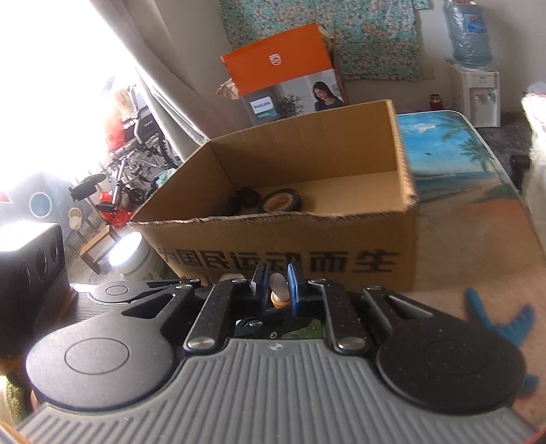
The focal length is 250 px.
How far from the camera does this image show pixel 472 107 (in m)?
1.09

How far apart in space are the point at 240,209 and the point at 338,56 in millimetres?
1491

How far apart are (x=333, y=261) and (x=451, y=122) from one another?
0.44 m

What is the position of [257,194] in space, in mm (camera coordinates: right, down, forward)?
(-32, -24, 435)

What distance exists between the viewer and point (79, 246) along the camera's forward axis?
1.79m

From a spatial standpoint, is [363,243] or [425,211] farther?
[425,211]

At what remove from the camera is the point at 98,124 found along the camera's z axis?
1.79 metres

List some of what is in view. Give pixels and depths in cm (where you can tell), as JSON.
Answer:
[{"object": "blue toy", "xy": [513, 329]}, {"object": "box", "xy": [307, 239], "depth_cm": 19.7}, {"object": "beach-print table", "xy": [460, 178], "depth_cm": 29.8}, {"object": "black tape roll", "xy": [280, 203], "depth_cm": 39.2}, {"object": "black speaker", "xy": [30, 263]}, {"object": "amber collar", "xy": [280, 302], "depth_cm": 13.5}]

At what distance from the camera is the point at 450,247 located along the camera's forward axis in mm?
228

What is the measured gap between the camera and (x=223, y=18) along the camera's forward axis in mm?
1470

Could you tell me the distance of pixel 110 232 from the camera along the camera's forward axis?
57.17 inches

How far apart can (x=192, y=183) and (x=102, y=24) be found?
140.4 cm

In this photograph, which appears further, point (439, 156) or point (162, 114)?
point (162, 114)

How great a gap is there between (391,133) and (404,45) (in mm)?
1425

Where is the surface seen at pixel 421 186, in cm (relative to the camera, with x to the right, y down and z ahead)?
(20.5, -3.2, 31.8)

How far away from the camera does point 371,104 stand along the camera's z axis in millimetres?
311

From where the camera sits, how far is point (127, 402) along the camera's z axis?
3.4 centimetres

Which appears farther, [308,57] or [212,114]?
[212,114]
